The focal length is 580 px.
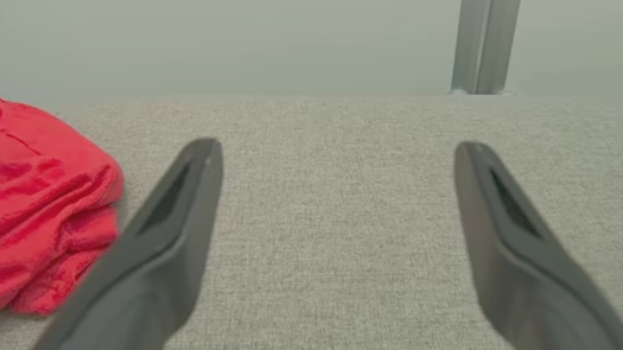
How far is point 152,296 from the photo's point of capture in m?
0.08

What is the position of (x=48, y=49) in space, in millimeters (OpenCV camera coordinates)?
(-352, -168, 758)

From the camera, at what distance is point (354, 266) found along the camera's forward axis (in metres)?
0.30

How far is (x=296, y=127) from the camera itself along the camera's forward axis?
427mm

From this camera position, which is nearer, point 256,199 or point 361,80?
point 256,199

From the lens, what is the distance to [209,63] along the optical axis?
770 millimetres

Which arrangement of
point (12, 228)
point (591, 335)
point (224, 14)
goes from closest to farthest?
point (591, 335) → point (12, 228) → point (224, 14)

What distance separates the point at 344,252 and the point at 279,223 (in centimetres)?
4.3

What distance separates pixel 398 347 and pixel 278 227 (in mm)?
98

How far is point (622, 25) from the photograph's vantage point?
2.431 ft

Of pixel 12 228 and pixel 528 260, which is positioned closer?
pixel 528 260

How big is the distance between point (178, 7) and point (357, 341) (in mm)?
581

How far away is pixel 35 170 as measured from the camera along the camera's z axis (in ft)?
1.00

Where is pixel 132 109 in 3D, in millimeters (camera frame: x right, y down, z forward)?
(-144, -53, 460)

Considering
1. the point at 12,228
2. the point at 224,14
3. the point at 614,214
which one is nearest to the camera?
the point at 12,228

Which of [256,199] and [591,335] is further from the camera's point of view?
[256,199]

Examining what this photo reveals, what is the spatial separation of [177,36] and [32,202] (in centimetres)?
50.7

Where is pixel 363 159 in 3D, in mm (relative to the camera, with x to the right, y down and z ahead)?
(34, -11, 384)

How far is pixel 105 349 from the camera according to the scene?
2.73 inches

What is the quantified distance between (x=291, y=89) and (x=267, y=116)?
0.36 metres

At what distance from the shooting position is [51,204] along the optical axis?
0.29 metres

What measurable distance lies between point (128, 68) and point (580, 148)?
588 mm

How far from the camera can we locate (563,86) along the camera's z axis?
789mm
